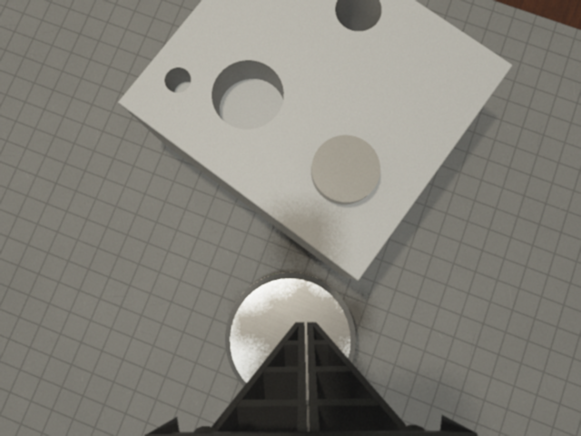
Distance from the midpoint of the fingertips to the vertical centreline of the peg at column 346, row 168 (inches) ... 3 in
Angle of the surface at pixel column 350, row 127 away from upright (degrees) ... 90 degrees
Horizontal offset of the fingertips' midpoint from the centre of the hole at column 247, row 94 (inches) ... 5 in
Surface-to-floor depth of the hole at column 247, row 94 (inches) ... 1 in
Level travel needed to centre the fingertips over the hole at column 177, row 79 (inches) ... 6 in
